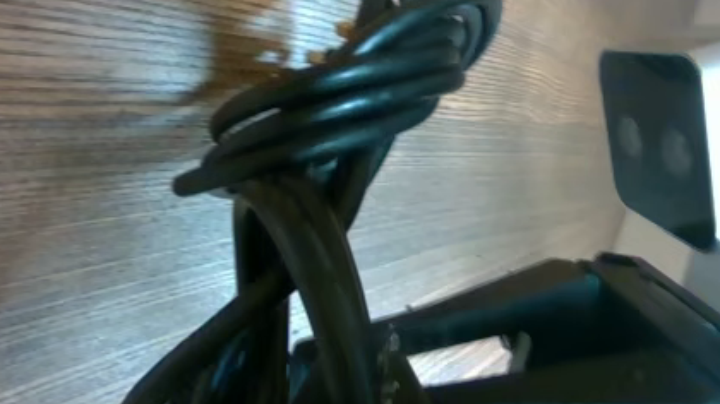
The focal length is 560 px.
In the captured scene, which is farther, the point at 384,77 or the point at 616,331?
the point at 616,331

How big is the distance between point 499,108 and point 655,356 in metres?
0.264

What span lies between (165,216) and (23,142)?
1.99 inches

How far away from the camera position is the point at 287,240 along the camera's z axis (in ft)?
0.293

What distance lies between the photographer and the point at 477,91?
0.319 m

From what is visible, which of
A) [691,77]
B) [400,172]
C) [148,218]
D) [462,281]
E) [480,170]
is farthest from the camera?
[462,281]

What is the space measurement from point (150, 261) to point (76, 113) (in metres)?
0.055

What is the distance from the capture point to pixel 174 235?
0.184 meters

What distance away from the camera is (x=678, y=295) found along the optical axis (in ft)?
0.462

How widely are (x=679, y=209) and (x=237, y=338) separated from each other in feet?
0.312

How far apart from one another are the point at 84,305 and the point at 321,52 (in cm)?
11.8

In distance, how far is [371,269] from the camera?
0.963 ft

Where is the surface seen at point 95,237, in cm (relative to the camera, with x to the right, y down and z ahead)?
(-7.7, 1.0, 16.2)

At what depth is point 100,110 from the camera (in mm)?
150

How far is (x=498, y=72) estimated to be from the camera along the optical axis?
0.334 meters

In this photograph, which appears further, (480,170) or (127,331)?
(480,170)

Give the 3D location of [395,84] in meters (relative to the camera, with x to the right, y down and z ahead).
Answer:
(0.007, -0.024, 0.112)

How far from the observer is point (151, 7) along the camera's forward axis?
0.497 feet

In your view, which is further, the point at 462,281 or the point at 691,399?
the point at 462,281

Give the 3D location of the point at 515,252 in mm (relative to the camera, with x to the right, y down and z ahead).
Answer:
(131, 43, 472)

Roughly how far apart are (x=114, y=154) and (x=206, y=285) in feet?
0.213

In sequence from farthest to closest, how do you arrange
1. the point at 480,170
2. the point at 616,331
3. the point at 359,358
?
the point at 480,170 → the point at 616,331 → the point at 359,358

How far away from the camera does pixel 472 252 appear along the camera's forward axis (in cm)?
39.8
